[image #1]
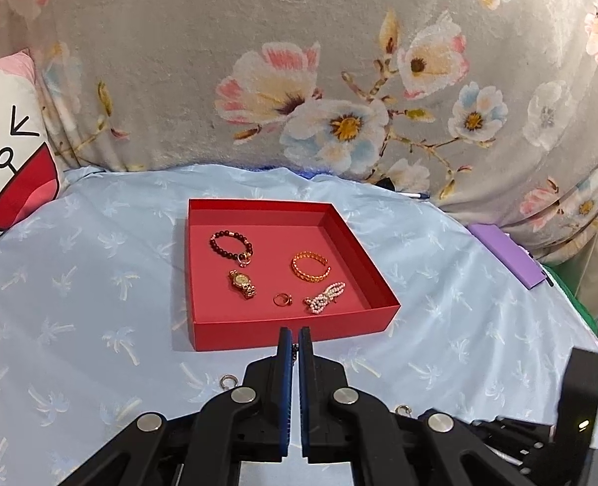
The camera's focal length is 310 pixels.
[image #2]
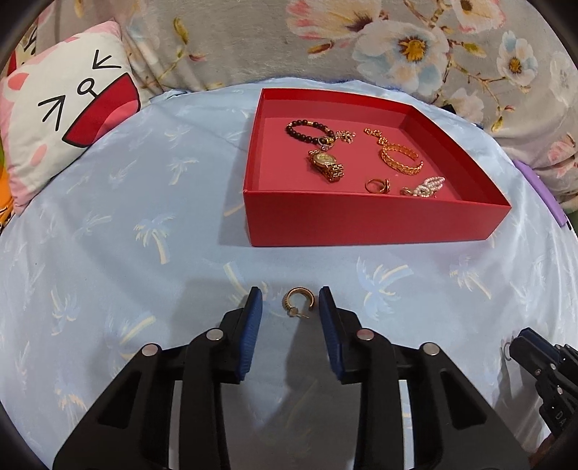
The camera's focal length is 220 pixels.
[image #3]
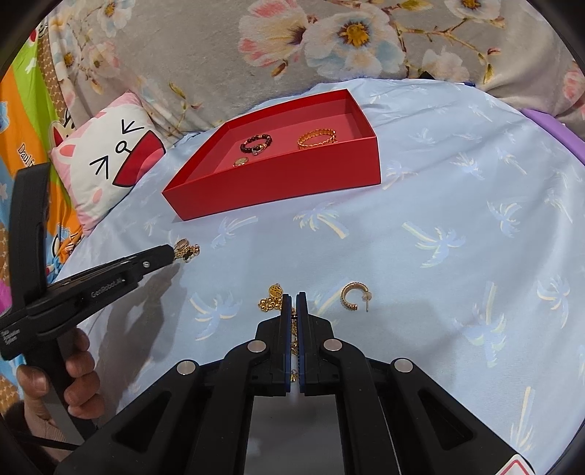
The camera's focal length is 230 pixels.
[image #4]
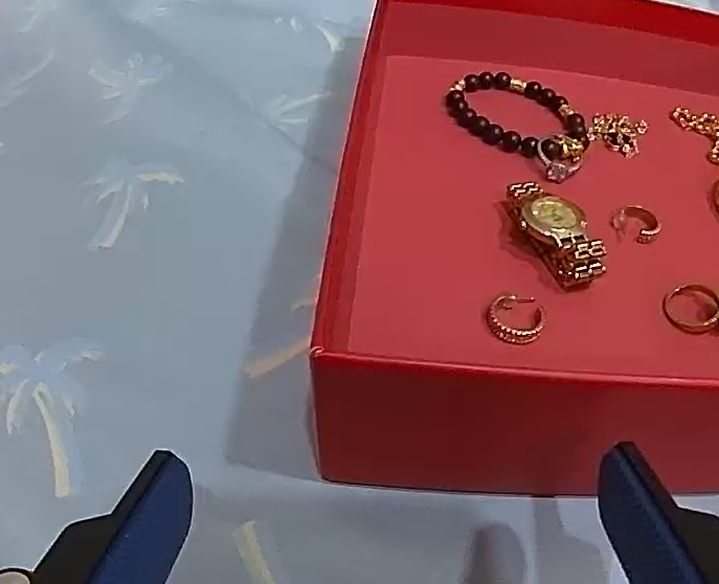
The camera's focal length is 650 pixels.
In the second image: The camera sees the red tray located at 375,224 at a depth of 138 mm.
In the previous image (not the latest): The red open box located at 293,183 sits 210 mm from the camera.
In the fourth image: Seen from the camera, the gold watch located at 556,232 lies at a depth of 198 mm.
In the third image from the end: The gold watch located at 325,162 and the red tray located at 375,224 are 91 mm apart.
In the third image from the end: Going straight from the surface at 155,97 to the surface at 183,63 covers 107 mm.
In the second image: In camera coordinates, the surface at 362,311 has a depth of 125 mm.
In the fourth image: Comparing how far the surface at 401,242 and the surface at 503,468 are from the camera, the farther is the surface at 401,242.
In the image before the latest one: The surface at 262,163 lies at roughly 195 mm from the camera.
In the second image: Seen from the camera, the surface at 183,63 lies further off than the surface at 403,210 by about 207 mm.
